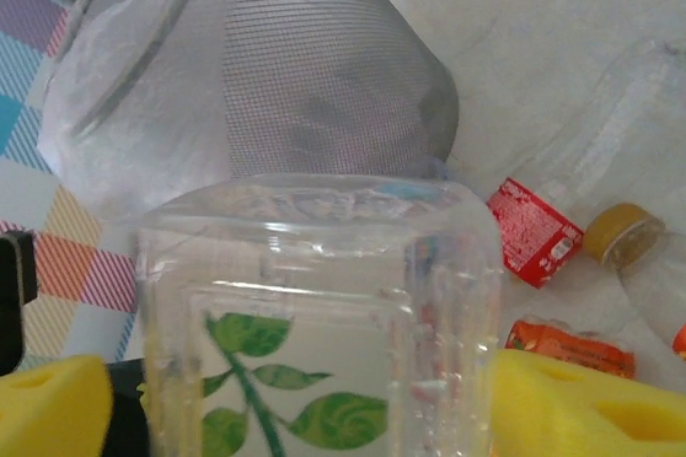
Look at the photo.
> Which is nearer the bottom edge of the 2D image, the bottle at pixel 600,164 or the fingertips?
the fingertips
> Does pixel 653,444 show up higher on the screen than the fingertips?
no
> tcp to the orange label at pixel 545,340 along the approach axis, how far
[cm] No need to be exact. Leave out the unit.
13
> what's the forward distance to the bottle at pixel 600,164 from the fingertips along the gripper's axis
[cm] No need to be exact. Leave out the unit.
24
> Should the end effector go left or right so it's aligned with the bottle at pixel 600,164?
right
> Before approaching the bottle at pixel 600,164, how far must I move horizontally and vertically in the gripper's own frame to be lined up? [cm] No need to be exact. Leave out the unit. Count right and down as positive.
(21, 5)
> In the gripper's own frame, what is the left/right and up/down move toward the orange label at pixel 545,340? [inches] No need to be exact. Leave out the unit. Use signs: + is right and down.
(5, 4)
